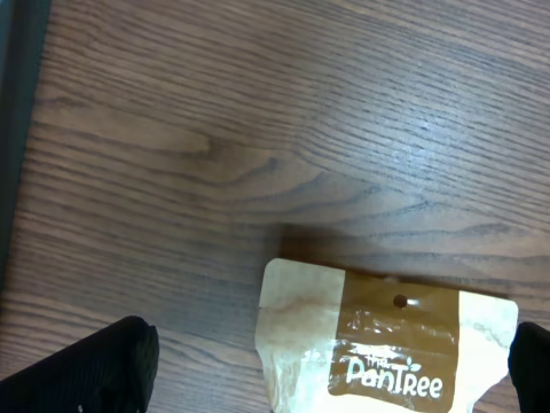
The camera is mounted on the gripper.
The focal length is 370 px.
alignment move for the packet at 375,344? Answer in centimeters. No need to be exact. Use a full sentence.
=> To line the gripper up with the packet at 375,344, it should move 2 centimeters to the right and 8 centimeters down.
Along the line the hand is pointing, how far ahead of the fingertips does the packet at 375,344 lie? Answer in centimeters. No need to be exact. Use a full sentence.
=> In the pointing direction, the distance still to close between the jaws and the packet at 375,344 is 7 centimeters.
